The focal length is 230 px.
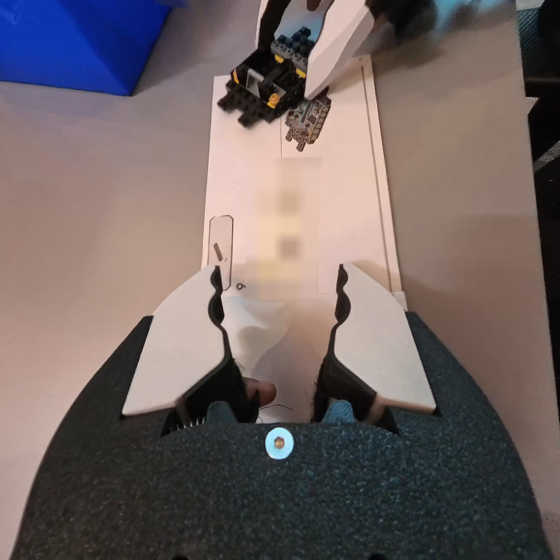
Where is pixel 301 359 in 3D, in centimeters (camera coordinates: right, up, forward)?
(1.3, -4.7, 14.0)

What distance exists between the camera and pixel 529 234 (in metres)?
0.142

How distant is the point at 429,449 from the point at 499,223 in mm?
157

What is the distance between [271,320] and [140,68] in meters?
0.254

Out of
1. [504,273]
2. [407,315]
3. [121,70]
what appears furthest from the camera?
[121,70]

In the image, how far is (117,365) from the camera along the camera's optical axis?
0.234ft

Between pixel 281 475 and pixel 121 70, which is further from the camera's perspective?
pixel 121 70

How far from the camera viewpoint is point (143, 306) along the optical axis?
0.533 ft

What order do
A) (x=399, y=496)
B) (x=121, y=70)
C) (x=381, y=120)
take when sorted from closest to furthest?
1. (x=399, y=496)
2. (x=381, y=120)
3. (x=121, y=70)

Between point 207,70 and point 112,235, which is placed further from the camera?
point 207,70

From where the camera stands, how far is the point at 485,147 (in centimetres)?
15.8

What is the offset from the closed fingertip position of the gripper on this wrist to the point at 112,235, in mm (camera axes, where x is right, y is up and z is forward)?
(-127, 25, 35)

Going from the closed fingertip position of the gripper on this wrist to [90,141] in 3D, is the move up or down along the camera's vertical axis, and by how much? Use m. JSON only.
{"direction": "up", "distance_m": 0.112}

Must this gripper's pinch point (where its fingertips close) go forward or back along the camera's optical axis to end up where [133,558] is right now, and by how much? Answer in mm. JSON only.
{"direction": "back", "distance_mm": 108}

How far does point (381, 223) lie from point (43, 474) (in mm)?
174

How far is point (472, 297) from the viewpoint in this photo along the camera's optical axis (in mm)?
138

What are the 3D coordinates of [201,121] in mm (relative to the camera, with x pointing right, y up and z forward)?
(-65, 131, 194)

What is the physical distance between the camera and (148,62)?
218 millimetres

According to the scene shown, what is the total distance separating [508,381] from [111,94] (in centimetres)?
36.5

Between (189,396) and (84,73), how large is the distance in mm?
280

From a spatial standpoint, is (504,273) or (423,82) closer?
(504,273)

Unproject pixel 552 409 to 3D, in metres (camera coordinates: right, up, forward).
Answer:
(0.140, -0.066, 0.121)

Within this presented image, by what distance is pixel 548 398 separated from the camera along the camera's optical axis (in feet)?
0.400

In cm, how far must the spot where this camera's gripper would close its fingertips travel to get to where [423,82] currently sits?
17.9

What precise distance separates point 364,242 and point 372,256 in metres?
0.010

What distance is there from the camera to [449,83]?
0.567 ft

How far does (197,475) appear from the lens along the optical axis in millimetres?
45
